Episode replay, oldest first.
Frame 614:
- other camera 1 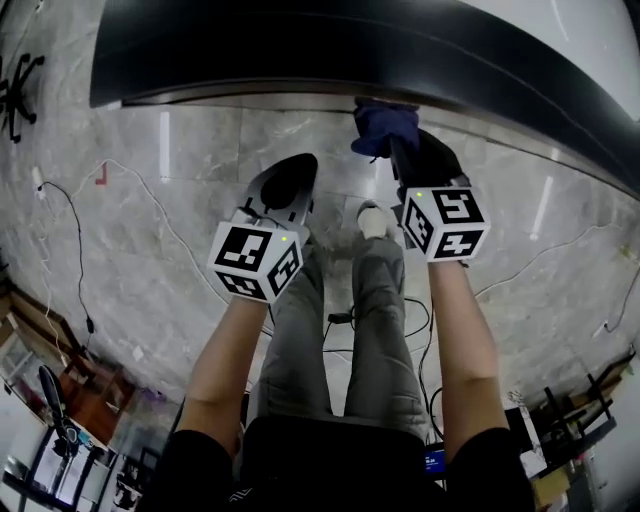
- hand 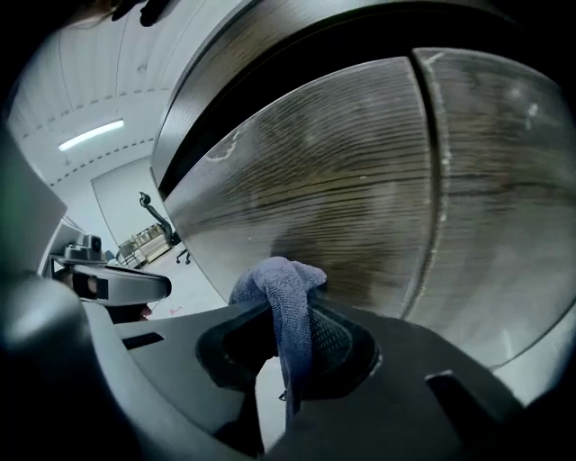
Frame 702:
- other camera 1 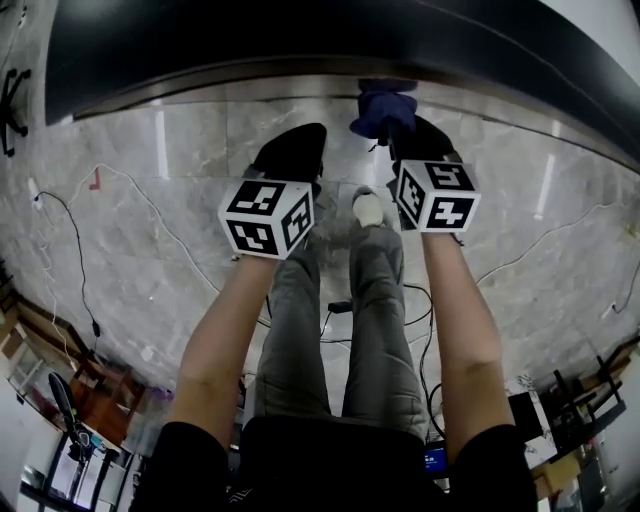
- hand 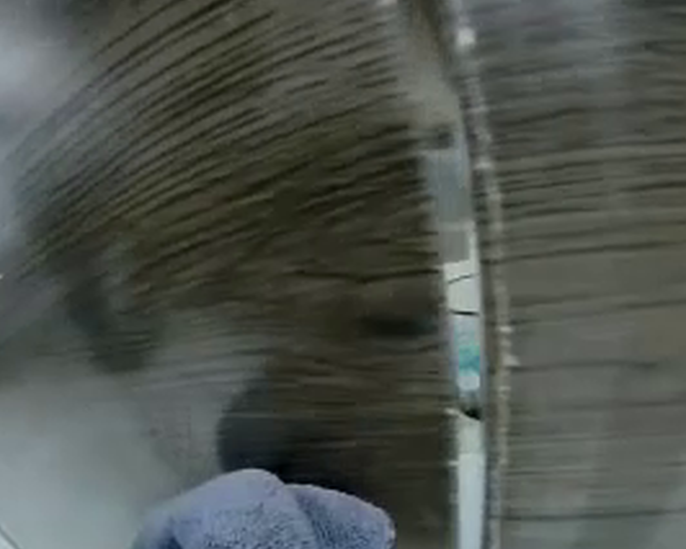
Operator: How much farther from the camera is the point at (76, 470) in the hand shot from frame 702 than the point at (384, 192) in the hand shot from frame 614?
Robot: 2.9in.
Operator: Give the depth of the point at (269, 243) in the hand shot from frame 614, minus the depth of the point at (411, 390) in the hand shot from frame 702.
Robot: 1.1in.
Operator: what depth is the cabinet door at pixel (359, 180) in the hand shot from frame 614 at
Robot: 2.4in.
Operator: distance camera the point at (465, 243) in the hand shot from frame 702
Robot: 3.1in.
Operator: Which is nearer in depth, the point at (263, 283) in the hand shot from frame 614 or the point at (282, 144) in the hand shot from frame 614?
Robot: The point at (282, 144) in the hand shot from frame 614.
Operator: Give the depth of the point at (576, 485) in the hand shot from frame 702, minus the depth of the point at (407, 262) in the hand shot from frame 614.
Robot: 0.8in.
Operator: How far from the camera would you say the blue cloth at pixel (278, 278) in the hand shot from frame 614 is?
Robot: 3.6in.
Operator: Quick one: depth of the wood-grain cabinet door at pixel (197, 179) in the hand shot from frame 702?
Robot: 3.3in.
